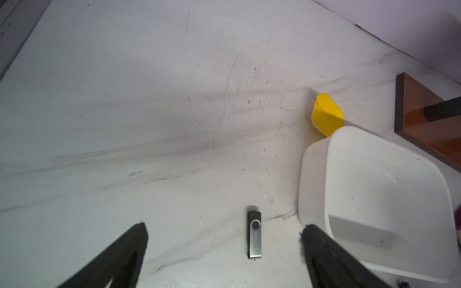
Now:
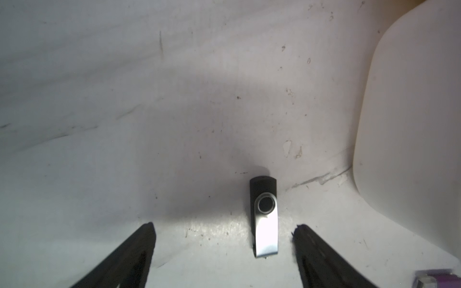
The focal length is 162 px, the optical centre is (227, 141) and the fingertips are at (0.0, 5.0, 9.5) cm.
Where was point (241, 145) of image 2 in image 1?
[244, 193]
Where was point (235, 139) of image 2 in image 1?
[241, 189]
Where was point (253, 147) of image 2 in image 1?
[249, 195]
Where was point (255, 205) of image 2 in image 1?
[250, 225]
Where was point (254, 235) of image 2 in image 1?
[249, 244]
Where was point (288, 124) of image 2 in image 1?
[266, 185]
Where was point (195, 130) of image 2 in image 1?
[223, 183]
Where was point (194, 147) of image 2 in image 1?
[222, 191]
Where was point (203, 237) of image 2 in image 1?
[221, 244]
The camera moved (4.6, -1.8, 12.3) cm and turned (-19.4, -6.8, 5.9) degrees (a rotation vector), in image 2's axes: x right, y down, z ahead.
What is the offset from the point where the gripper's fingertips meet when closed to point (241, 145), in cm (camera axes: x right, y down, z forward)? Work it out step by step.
Match in image 1: (244, 193)
Lens distortion: small
Without the rotation = (244, 193) rotated by (19.4, 6.8, -5.9) degrees = (265, 134)
Disparity in x = 265 - 241 = 24 px
Pixels from centre = 265 - 227 = 38 px
Depth = (focal length * move right - pixels from centre * move ahead) / disparity = (162 * 4.6 - 38 * 12.3) / 24 = (745.2 - 467.4) / 24 = 277.8 / 24 = 11.6 cm
Right of the camera = (x - centre x) * depth / focal length = (241 - 227) * 11.6 / 162 = 1.0 cm
Down from the camera = (y - centre y) * depth / focal length = (145 - 141) * 11.6 / 162 = 0.3 cm
Offset = (right, down, depth) - fingertips = (1.0, 0.3, 11.6) - (0.0, 5.0, 9.5) = (1.0, -4.7, 2.1) cm
Is that point where the fingertips would close? no
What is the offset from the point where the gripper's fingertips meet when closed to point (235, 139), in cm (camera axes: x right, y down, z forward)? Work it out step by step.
Match in image 1: (241, 189)
Lens distortion: small
Without the rotation = (241, 189) rotated by (19.4, 6.8, -5.9) degrees = (262, 131)
Disparity in x = 262 - 235 = 27 px
Pixels from centre = 262 - 227 = 35 px
Depth = (focal length * move right - pixels from centre * move ahead) / disparity = (162 * 4.6 - 35 * 12.3) / 27 = (745.2 - 430.5) / 27 = 314.7 / 27 = 11.7 cm
Right of the camera = (x - centre x) * depth / focal length = (235 - 227) * 11.7 / 162 = 0.6 cm
Down from the camera = (y - centre y) * depth / focal length = (139 - 141) * 11.7 / 162 = -0.1 cm
Offset = (right, down, depth) - fingertips = (0.6, -0.1, 11.7) - (0.0, 5.0, 9.5) = (0.6, -5.1, 2.2) cm
Is that point where the fingertips would close? no
